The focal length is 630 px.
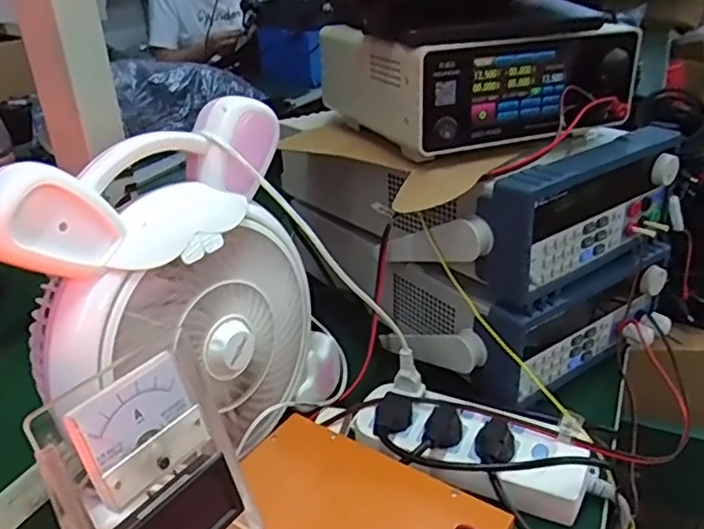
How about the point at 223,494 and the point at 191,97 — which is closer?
the point at 223,494

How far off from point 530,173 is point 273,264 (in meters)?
0.214

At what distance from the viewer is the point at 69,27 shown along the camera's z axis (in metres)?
0.447

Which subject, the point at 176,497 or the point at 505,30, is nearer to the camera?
the point at 176,497

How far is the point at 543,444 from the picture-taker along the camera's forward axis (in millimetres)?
492

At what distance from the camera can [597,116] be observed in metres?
0.537

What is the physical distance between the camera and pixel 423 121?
0.492m

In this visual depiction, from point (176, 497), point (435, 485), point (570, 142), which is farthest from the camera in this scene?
point (570, 142)

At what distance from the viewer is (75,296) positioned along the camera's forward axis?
0.385m

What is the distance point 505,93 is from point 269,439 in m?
0.338

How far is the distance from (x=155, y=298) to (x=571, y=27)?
39.8cm

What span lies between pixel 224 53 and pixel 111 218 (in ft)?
6.835

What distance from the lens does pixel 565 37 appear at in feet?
1.711

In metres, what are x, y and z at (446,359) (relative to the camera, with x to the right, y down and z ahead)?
(0.087, 0.087, 0.573)

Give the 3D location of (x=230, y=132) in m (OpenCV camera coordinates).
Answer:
(-0.086, -0.094, 0.445)

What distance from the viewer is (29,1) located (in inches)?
17.27

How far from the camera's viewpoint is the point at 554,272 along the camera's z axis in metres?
0.523

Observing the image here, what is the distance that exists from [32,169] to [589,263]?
1.453ft

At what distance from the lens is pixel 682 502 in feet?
3.586

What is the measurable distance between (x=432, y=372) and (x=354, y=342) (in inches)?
4.25

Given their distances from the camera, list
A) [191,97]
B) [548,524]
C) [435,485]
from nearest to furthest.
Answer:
[435,485] < [548,524] < [191,97]

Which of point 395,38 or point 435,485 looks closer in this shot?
point 435,485

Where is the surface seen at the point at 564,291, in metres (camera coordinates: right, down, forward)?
(0.182, 0.023, 0.537)
